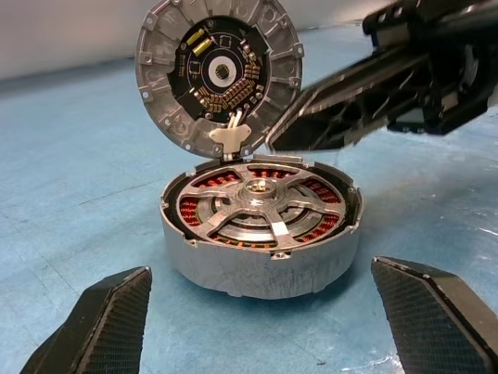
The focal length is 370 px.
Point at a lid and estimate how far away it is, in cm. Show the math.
Location: (220, 65)
Endpoints: (137, 79), (300, 79)
Size in pixels = 300 − 137 = 163 px
True size ≈ 8.3 cm
Depth = focal length × true size / size in pixels = 370 × 8.3 / 163 = 18.8 cm
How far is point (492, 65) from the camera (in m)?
0.148
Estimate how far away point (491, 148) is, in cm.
26.4
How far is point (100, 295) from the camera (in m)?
0.082
